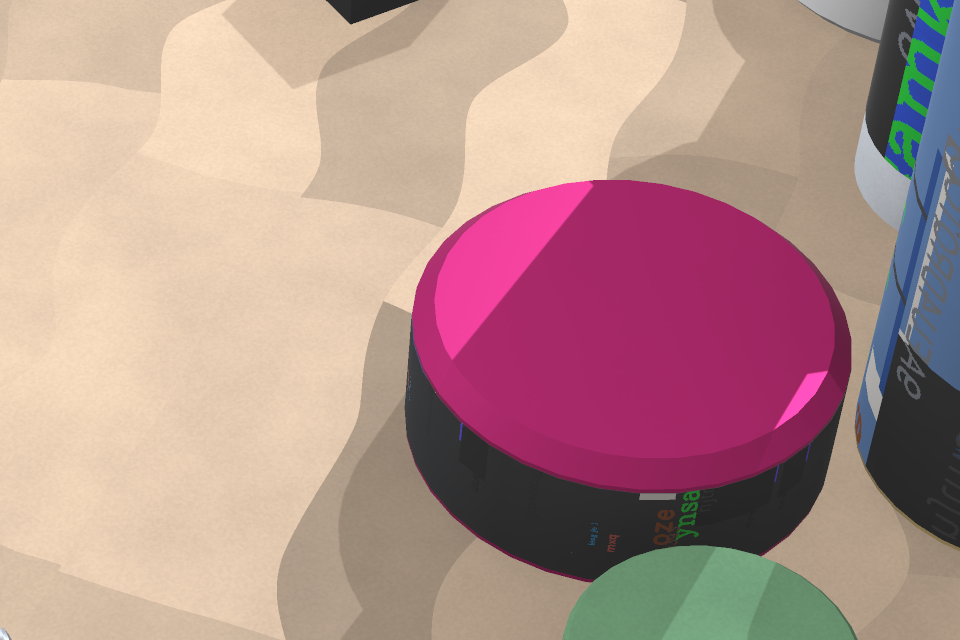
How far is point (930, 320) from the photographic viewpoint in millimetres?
495

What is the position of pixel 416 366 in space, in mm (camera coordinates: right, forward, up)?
(-12, 512, -9)

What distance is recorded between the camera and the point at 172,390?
1.775 feet

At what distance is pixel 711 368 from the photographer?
506 millimetres

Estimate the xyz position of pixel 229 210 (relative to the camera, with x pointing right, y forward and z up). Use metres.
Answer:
(-0.054, 0.581, 0.024)

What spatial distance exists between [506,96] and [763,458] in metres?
0.151

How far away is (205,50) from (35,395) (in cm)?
11.6

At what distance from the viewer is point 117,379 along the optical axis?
542mm

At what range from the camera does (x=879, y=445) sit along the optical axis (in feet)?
1.722

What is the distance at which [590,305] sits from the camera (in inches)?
20.33

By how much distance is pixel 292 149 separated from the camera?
1.959 ft

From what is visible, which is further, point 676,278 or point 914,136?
point 914,136

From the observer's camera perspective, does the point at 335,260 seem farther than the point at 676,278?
Yes

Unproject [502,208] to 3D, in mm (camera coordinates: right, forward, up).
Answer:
(4, 535, 22)

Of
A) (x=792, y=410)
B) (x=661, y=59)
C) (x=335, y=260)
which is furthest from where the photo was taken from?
(x=661, y=59)

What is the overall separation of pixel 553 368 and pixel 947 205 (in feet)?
0.260

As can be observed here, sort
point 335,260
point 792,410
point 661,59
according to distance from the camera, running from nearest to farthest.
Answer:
1. point 792,410
2. point 335,260
3. point 661,59

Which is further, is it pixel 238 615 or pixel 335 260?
pixel 335 260

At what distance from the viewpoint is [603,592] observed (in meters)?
0.473

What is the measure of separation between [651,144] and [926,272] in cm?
12.7

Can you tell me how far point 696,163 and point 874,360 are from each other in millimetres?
95

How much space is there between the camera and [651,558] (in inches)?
18.88

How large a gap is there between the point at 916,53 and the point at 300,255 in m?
0.136
